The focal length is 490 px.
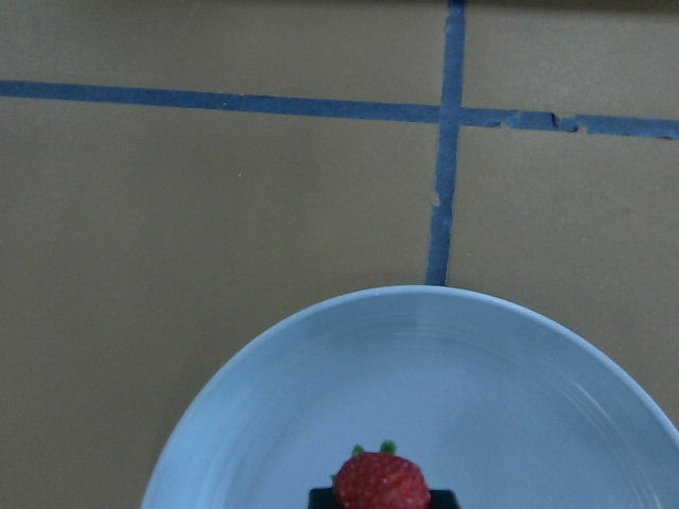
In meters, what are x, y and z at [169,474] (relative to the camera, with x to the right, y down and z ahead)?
(-0.063, 0.082, 0.181)

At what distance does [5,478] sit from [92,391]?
0.051 meters

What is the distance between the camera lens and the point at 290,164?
9.36 inches

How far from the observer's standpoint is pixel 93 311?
227mm

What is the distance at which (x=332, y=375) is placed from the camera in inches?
7.95

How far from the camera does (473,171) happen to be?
22.8cm

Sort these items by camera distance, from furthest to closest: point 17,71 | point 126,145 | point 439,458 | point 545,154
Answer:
point 17,71
point 126,145
point 545,154
point 439,458

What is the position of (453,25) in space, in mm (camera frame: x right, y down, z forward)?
(57, -116, 250)

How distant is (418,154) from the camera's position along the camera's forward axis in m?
0.233

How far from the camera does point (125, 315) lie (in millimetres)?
225

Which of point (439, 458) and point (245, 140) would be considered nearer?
point (439, 458)

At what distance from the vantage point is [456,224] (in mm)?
222

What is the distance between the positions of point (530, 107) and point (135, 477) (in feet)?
0.796

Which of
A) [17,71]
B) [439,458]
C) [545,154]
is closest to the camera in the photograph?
[439,458]

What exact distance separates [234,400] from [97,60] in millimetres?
200

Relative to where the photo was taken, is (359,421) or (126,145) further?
(126,145)

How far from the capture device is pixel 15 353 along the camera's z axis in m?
0.225

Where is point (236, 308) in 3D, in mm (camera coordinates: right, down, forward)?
(-47, 25, 221)

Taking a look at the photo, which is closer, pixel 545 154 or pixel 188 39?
pixel 545 154

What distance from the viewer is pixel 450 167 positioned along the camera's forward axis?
22.9 centimetres

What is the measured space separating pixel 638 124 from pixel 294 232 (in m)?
0.167

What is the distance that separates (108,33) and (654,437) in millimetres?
318

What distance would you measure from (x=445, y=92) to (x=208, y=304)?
152mm
